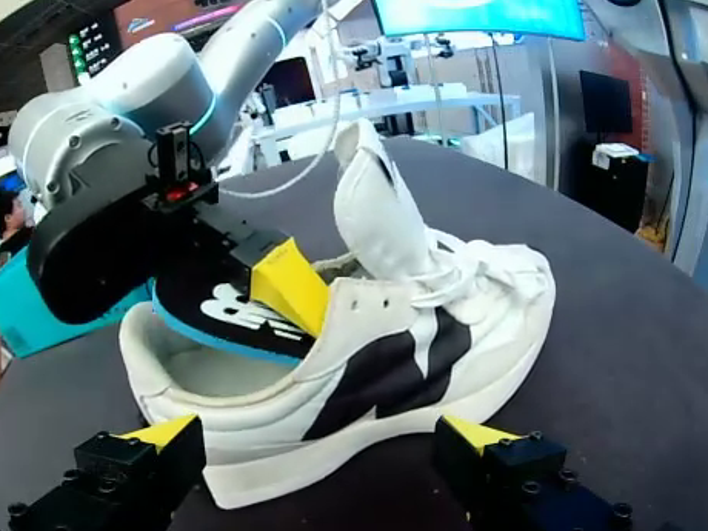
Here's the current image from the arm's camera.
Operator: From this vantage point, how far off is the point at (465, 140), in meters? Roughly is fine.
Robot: Along the camera's viewing axis, the point at (465, 140) is 2.10 meters out.
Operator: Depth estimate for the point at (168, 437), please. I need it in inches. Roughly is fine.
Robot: Seen from the camera, the point at (168, 437) lies at a depth of 3 inches.
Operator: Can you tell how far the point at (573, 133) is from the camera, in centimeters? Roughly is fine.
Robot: The point at (573, 133) has a depth from the camera of 141 centimeters.
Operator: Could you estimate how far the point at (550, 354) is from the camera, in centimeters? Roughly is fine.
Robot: Along the camera's viewing axis, the point at (550, 354) is 21 centimeters out.
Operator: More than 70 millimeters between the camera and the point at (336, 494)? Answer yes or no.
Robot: yes
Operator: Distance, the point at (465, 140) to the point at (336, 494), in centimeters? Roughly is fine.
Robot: Going straight from the point at (465, 140) to the point at (336, 494) covers 234 centimeters.
